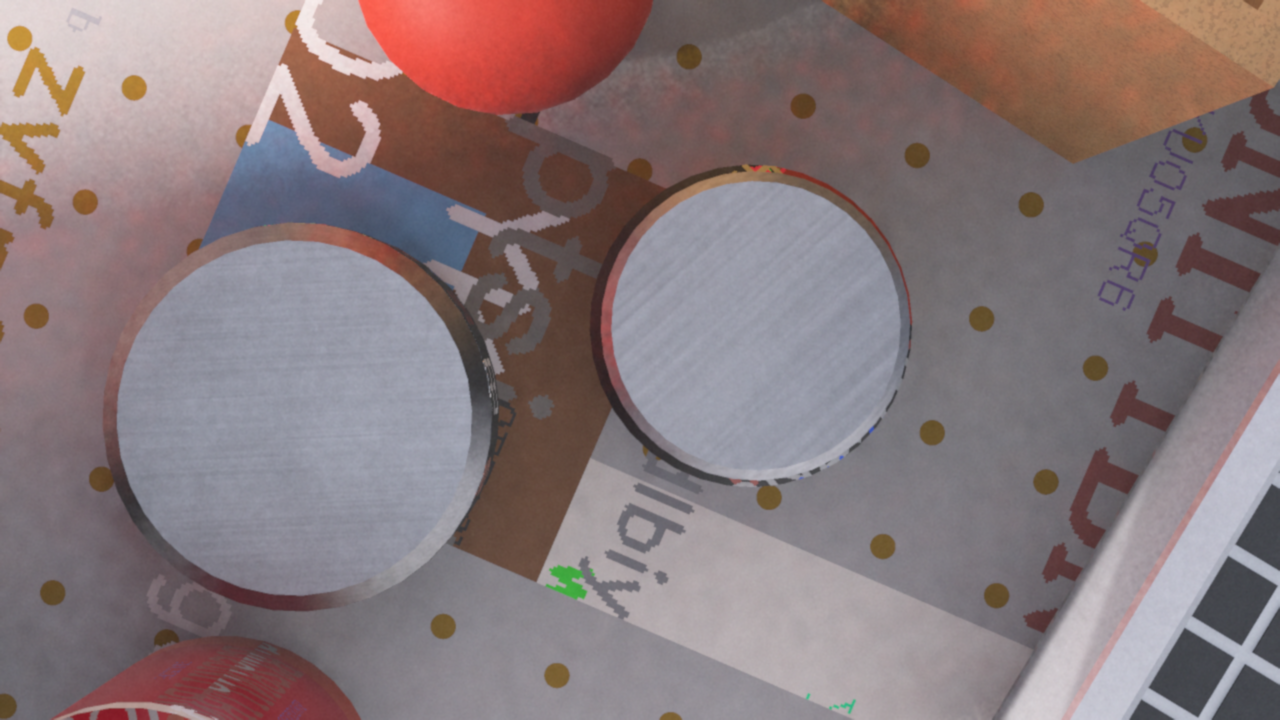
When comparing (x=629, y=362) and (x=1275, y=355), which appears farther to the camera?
(x=629, y=362)

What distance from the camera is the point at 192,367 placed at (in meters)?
0.501

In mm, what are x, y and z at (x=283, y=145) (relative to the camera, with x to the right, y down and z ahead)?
(-82, -50, 535)

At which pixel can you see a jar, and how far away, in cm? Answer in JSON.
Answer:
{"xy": [750, 325], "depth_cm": 43.3}

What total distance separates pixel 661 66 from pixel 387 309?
3.51 inches

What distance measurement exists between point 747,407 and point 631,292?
0.100 feet

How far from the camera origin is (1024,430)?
53.6 centimetres

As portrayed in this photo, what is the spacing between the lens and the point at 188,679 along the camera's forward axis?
467 mm

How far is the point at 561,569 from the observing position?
537 millimetres

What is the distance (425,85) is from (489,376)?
0.065 m

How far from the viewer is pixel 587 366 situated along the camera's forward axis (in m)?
0.536

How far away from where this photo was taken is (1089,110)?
46.8 cm

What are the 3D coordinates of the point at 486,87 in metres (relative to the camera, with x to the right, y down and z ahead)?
(-0.032, -0.058, 0.489)

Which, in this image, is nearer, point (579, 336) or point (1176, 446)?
point (1176, 446)

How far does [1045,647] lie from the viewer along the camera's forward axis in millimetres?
495

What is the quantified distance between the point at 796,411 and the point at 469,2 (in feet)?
0.371

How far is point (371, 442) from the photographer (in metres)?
0.501
